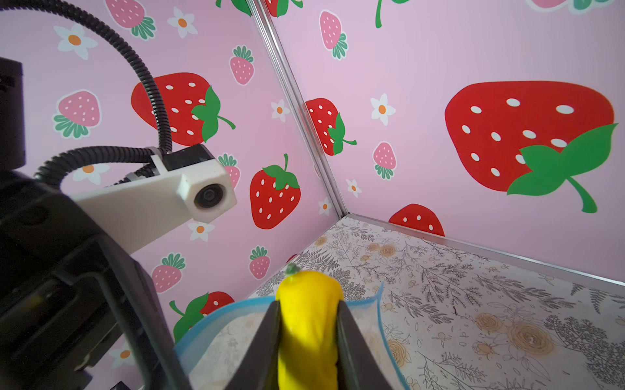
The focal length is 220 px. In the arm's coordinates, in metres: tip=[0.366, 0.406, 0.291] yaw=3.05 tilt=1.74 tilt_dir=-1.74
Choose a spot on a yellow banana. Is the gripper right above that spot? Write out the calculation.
Yellow banana: pixel (308, 304)
Spot straight below the gripper: (306, 314)
Gap right in the picture ≈ 0.006 m
Gap up in the picture ≈ -0.009 m, after correcting for the viewing angle (in raw pixels, the point is above the landing spot)
Picture right, in the arm's axes = (cos(yaw), sin(yaw)) = (cos(3.05), sin(3.05)) = (-0.996, 0.091)
Picture up, in the arm's axes = (-sin(yaw), cos(yaw)) = (-0.091, -0.996)
Move = gap right × picture right + gap up × picture up = 0.006 × (-0.996, 0.091) + (-0.009) × (-0.091, -0.996) = (-0.005, 0.010) m
Target = tip + move = (0.366, 0.406) + (-0.005, 0.010) = (0.361, 0.416) m
Length of the move = √((-0.005)² + 0.010²) = 0.011 m
Lined up (within 0.02 m)? 0.011 < 0.02, so yes
